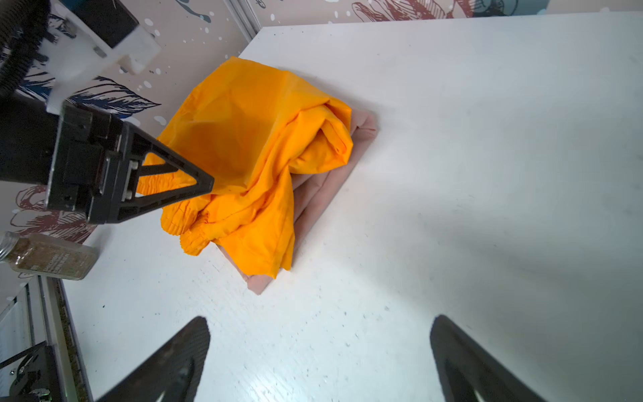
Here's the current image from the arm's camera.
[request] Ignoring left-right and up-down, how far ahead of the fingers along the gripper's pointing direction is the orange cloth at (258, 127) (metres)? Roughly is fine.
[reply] 0.25 m.
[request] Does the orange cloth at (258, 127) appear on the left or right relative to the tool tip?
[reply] Left.
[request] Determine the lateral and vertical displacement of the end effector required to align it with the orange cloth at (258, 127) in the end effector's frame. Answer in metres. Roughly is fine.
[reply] Left: 0.08 m, up: 0.03 m.
